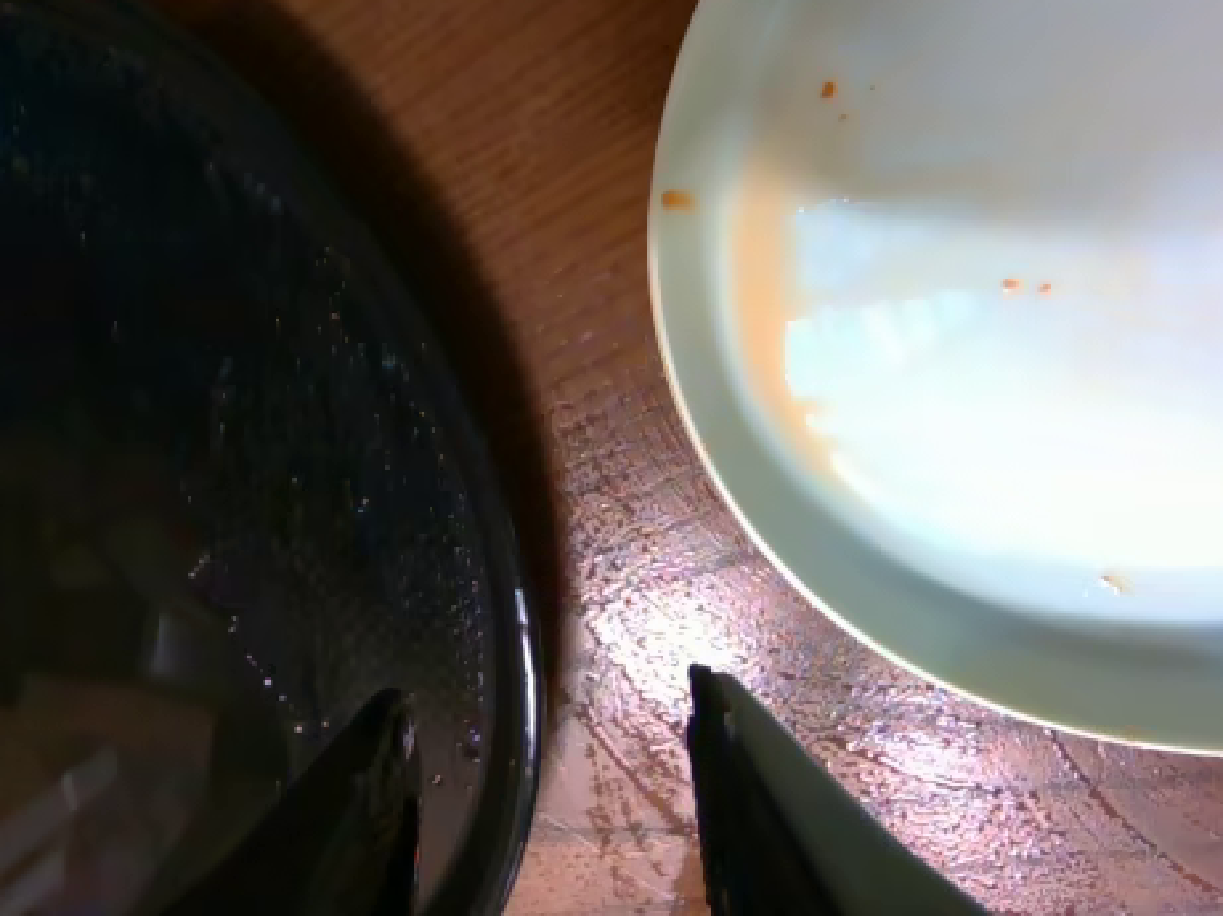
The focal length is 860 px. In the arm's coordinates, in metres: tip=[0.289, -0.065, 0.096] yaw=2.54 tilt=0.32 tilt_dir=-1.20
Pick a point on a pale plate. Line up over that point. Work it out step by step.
Pale plate: at (1022, 213)
Spot straight below the gripper: (660, 474)
Offset right in the image ≈ 0.067 m
Offset up in the image ≈ 0.058 m
Image right, in the arm's axes = (cos(yaw), sin(yaw)) = (cos(2.54), sin(2.54)) = (-0.824, 0.566)
Image up, in the arm's axes = (-sin(yaw), cos(yaw)) = (-0.566, -0.824)
Move = offset right × image right + offset up × image up = 0.067 × (-0.824, 0.566) + 0.058 × (-0.566, -0.824) = (-0.088, -0.010) m
New position = tip + move = (0.289, -0.065) + (-0.088, -0.010) = (0.201, -0.075) m
Distance to move = √((-0.088)² + (-0.010)²) = 0.089 m
Lined up before the move (within 0.02 m)? 0.089 ≥ 0.02, so no
